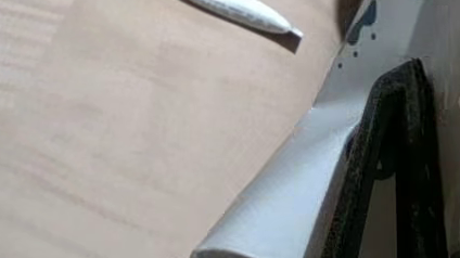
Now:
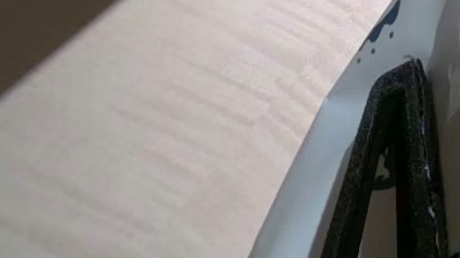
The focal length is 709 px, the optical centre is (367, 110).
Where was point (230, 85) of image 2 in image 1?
out of view
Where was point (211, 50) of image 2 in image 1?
out of view
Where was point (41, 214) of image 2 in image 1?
out of view
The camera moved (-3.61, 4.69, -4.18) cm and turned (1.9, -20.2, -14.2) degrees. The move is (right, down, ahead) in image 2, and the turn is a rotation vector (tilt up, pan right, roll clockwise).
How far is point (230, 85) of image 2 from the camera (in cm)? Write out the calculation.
Same point in image 1: out of view, so can't triangulate
Estimated depth ≈ 29.0 cm
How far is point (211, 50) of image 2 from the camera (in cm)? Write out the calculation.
Same point in image 1: out of view, so can't triangulate
Estimated depth ≈ 29.7 cm
